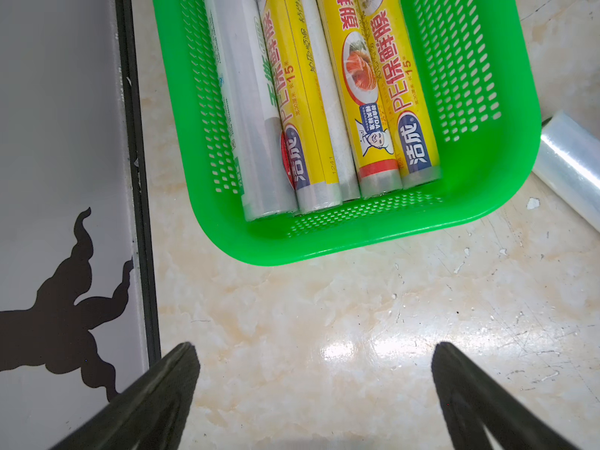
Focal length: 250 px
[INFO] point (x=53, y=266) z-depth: 29 cm.
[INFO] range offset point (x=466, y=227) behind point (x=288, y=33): 5 cm.
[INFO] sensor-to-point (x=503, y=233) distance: 25 cm.
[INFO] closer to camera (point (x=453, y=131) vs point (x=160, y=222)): Point (x=453, y=131).
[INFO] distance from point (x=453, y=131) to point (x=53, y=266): 43 cm.
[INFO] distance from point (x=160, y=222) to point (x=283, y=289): 17 cm.
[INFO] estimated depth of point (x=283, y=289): 29 cm.
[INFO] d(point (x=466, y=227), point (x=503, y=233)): 4 cm.
